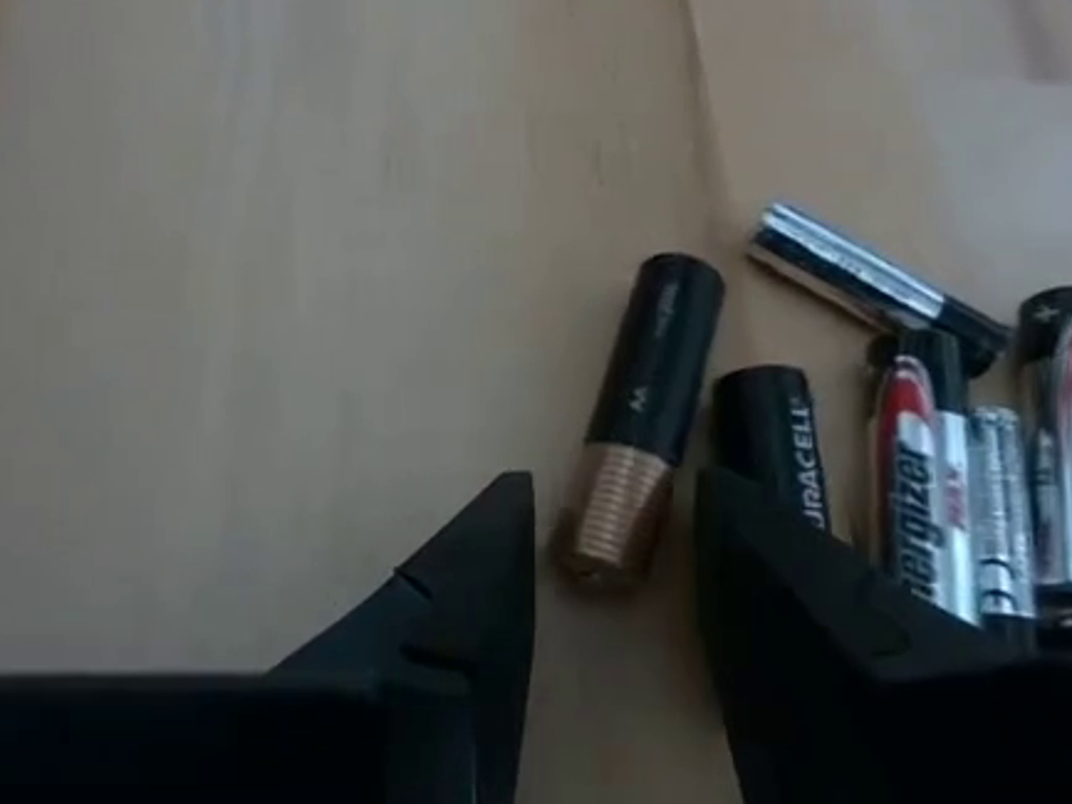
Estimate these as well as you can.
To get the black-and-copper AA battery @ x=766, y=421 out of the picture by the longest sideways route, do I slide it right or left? left
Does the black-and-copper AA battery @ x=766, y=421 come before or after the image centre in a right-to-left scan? before
